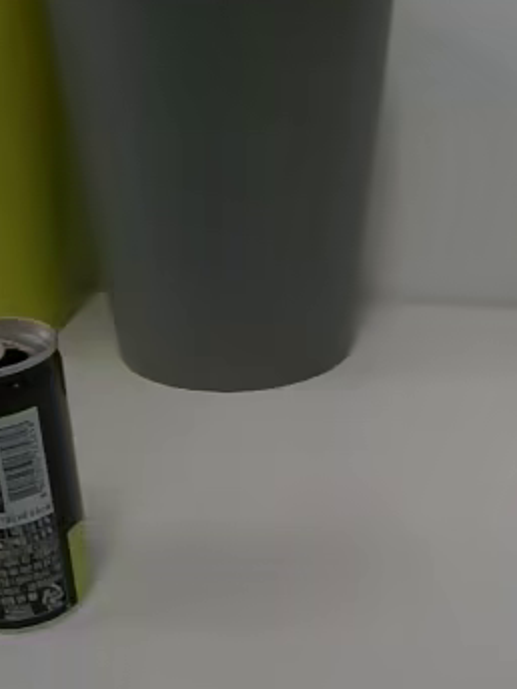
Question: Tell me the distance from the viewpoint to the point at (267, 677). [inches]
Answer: About 10.1 inches from the camera.

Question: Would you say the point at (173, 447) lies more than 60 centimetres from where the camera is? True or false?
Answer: false

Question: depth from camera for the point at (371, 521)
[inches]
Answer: Depth: 13.4 inches.

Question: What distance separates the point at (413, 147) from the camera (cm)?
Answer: The camera is 56.7 centimetres from the point at (413, 147).

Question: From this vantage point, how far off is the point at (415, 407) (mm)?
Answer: I'd estimate 442 millimetres.

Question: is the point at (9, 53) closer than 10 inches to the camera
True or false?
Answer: false

